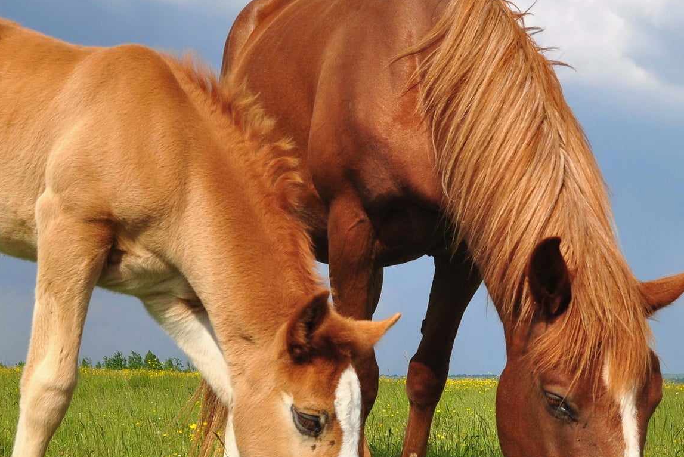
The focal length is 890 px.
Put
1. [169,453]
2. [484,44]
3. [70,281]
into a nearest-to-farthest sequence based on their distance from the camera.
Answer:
[70,281]
[484,44]
[169,453]

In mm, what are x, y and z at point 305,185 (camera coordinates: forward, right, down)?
(4766, -200, -225)

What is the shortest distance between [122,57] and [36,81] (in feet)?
1.45

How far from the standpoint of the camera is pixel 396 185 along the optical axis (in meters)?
4.66

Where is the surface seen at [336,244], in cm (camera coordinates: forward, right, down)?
(488, -3, 9)

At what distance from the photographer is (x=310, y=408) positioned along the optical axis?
3.43 meters

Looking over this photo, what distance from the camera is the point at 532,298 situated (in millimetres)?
3847

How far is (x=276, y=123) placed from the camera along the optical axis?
5714 mm

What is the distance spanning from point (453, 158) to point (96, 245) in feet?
5.72

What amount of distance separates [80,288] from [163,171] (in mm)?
606

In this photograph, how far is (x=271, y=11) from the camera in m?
7.94

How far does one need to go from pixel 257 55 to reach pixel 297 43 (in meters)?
0.63

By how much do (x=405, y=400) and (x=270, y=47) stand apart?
21.3 feet

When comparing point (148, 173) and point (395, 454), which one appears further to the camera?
point (395, 454)

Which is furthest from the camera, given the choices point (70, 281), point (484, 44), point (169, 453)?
point (169, 453)

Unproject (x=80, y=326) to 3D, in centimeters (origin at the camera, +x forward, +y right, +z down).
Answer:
(370, -112, 42)

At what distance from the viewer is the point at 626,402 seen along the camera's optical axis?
3.64 m

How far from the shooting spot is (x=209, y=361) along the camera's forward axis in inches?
154

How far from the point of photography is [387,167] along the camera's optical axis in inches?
183

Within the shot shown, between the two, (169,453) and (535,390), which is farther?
(169,453)

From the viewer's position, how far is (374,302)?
5.47 meters

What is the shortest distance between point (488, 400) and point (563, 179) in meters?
8.65
